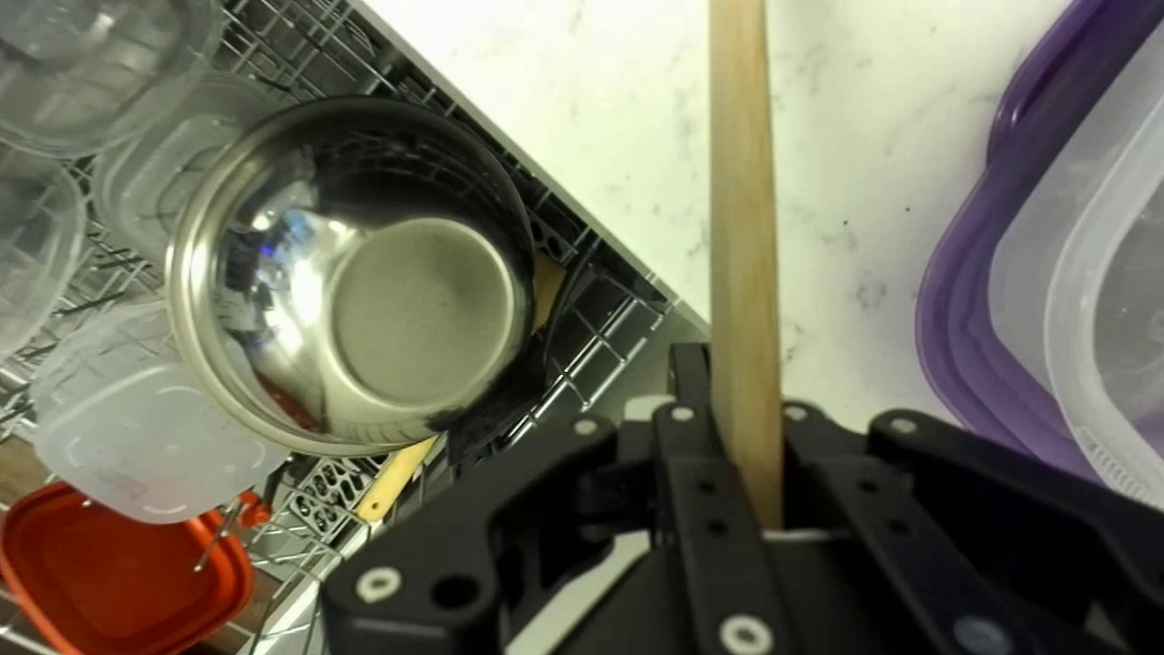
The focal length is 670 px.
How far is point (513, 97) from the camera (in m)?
0.210
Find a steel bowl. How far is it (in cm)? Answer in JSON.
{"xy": [349, 262], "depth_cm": 42.0}
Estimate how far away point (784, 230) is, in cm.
24.2
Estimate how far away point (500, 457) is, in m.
0.113
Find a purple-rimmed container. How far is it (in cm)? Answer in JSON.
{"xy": [988, 389], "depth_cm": 23.2}
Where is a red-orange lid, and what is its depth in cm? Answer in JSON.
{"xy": [111, 589], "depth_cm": 50.9}
